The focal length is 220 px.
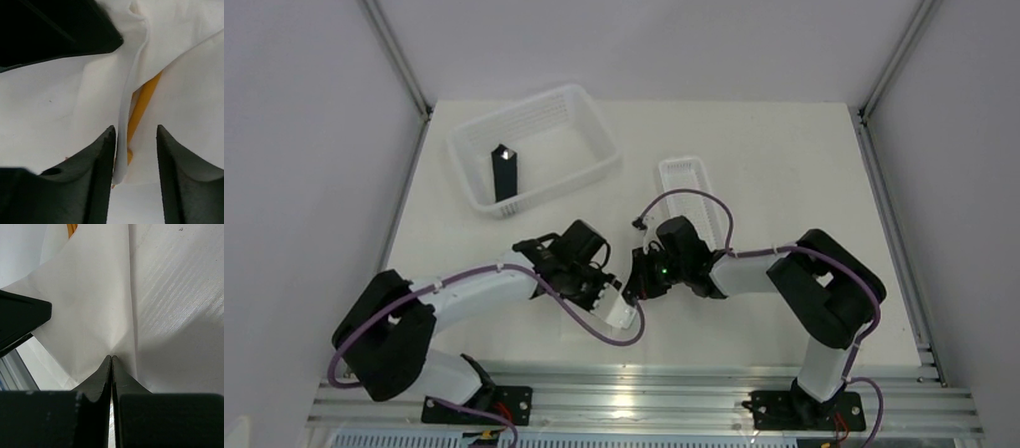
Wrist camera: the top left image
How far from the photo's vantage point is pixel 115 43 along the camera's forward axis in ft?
0.49

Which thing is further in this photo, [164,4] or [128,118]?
[128,118]

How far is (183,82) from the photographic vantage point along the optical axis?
0.504ft

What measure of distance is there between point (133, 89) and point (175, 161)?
0.295ft

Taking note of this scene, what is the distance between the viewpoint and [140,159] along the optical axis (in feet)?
0.70

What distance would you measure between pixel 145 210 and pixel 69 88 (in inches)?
6.28

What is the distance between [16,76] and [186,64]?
16.6 cm

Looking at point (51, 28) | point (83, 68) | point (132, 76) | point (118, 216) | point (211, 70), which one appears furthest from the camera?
point (118, 216)

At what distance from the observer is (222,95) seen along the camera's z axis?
147 mm

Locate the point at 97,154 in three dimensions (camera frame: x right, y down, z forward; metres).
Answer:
(-0.006, 0.018, 0.098)

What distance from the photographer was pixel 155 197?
23.2cm

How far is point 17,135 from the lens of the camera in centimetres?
28.1

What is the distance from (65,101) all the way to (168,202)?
0.15m

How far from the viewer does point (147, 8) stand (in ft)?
0.44

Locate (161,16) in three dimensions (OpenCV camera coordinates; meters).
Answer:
(0.031, -0.061, 0.134)

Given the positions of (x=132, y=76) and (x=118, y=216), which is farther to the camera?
(x=118, y=216)

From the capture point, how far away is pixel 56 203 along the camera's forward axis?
5.1 cm

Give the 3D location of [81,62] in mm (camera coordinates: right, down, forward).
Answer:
(-25, -40, 184)

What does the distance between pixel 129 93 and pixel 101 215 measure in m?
0.10

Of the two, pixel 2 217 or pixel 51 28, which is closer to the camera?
pixel 2 217

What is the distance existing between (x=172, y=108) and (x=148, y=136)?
0.04 m

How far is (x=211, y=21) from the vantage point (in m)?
0.12

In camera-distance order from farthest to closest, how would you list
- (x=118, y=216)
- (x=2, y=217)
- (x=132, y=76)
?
(x=118, y=216) > (x=132, y=76) > (x=2, y=217)
